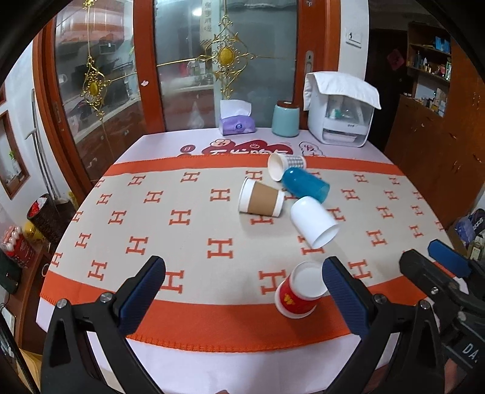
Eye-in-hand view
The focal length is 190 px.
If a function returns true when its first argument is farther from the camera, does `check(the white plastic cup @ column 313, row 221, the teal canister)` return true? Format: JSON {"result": "no"}
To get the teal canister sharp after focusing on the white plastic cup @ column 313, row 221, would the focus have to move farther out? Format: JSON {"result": "yes"}
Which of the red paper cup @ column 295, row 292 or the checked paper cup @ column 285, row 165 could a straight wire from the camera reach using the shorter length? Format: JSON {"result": "the red paper cup"}
